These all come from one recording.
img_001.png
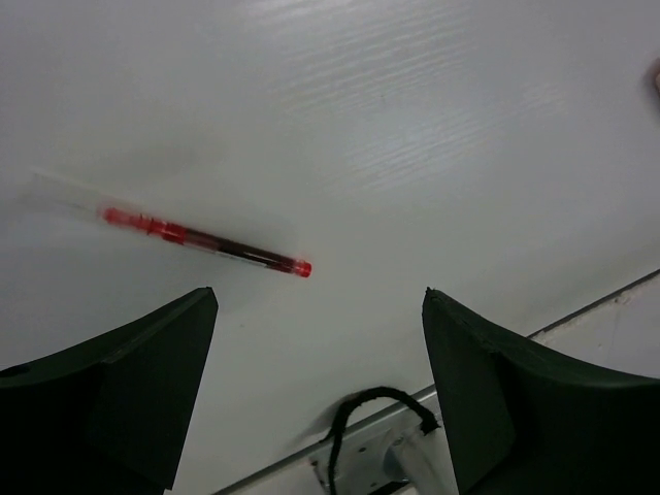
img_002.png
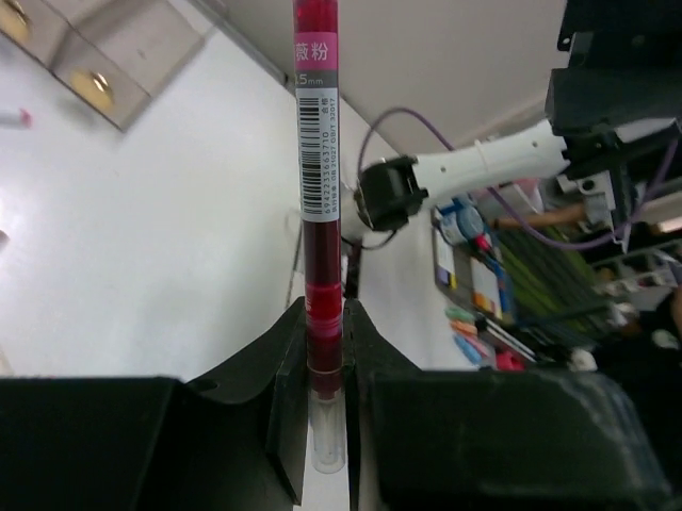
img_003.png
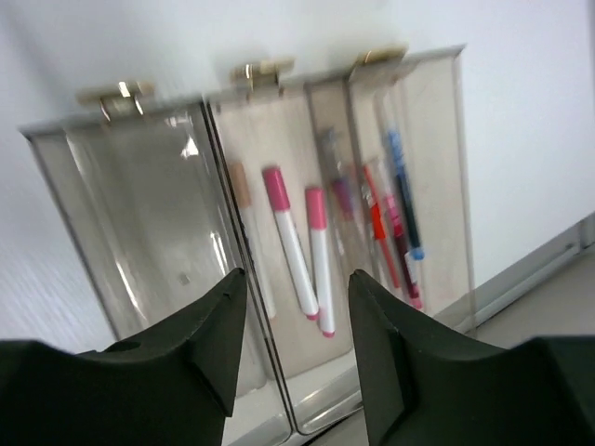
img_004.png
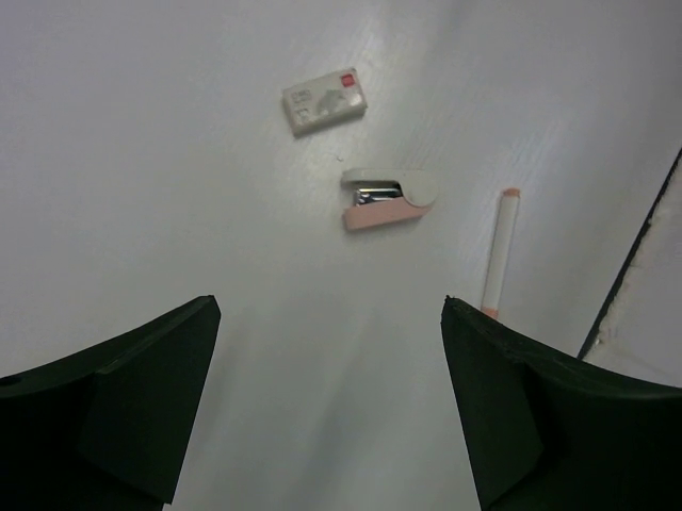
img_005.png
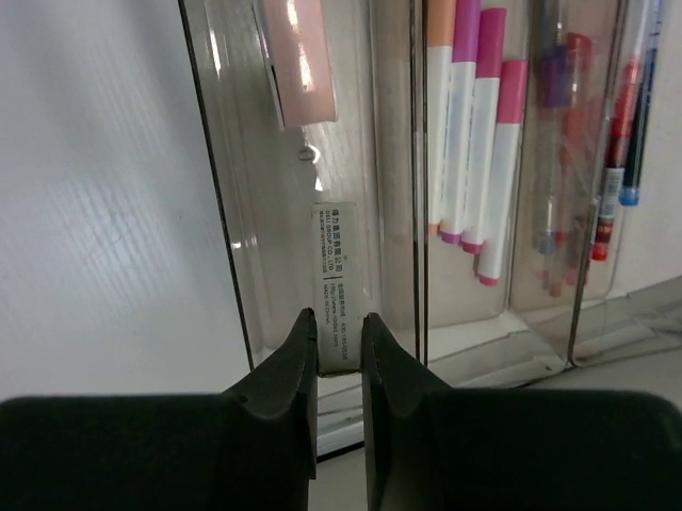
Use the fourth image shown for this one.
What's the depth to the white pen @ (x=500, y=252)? 31.7 centimetres
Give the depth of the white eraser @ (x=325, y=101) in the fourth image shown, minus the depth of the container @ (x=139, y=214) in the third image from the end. 5.2 centimetres
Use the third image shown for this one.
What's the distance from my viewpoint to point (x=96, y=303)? 24.1 centimetres
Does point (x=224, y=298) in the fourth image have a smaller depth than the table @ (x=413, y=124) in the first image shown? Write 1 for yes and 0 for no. 0
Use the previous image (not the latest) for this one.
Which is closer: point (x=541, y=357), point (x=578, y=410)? Point (x=578, y=410)
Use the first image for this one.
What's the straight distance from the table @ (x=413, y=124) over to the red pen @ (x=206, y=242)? 13.1 centimetres
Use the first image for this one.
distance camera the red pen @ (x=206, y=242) 21.3 centimetres
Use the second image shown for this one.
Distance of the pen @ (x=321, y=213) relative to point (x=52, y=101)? 42.4 centimetres
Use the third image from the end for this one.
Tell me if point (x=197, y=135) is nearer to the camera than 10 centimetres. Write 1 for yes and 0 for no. 0
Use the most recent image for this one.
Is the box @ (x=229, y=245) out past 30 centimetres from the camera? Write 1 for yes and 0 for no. 0
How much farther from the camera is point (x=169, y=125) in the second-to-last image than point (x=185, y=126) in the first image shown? 10.9 centimetres
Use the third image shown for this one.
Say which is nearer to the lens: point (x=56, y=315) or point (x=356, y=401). Point (x=56, y=315)
